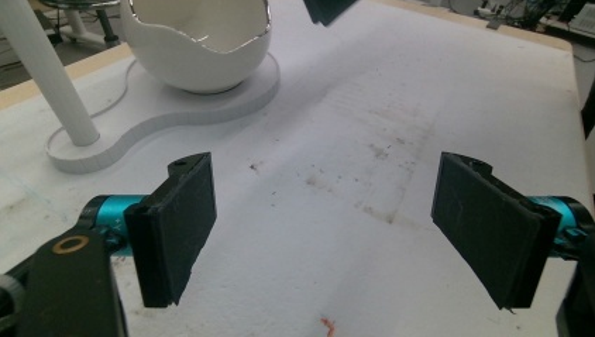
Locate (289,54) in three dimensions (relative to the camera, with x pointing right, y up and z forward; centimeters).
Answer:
(-1.1, 15.4, 41.1)

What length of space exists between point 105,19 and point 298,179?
1.151 meters

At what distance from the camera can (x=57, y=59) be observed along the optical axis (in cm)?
21.0

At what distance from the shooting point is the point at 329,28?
48.0cm

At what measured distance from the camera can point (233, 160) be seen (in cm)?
26.7

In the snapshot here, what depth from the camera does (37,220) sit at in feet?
0.699

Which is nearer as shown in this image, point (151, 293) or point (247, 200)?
point (151, 293)

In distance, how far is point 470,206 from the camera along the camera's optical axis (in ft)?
0.291

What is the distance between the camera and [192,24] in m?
0.338

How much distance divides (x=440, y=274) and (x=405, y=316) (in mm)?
42

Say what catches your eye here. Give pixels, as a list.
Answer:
- bowl (199,41)
- case (330,7)

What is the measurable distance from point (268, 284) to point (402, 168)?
155 millimetres

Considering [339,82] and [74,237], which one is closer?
[74,237]

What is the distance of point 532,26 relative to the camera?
2268 millimetres

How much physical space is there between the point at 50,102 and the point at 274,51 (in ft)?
0.873

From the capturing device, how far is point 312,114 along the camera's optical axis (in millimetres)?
319

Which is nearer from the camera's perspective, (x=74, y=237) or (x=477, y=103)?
(x=74, y=237)

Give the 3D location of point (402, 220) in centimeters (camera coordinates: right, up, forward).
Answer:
(8.0, -4.0, 23.3)
